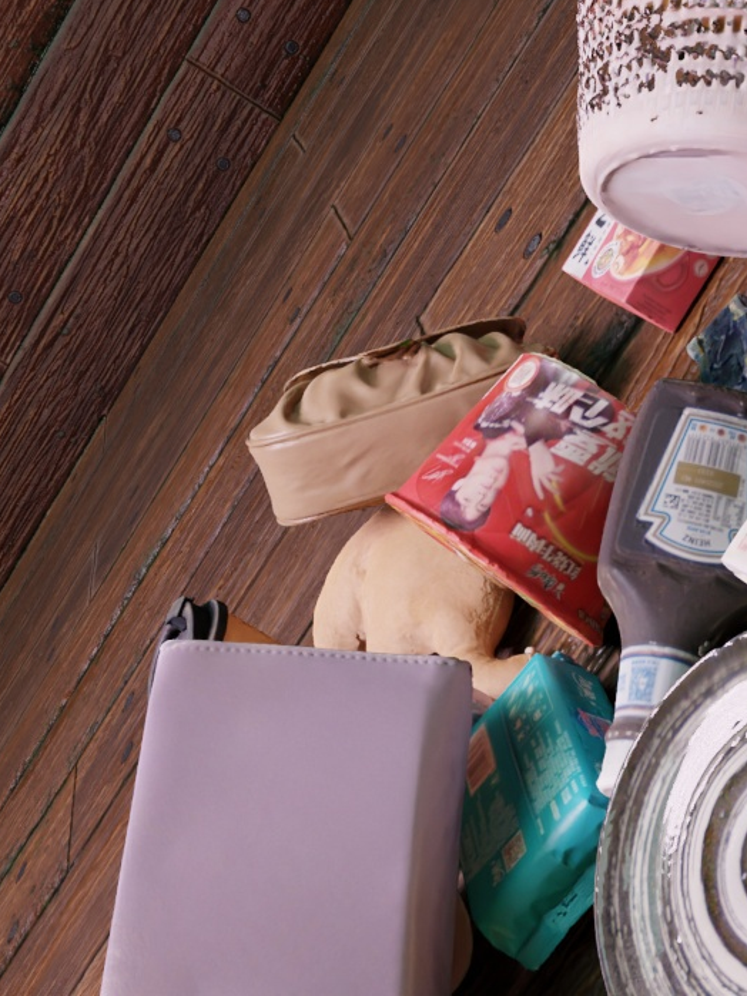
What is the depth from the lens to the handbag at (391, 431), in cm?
84.4
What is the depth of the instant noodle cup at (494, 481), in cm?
68.8
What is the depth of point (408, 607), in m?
0.77
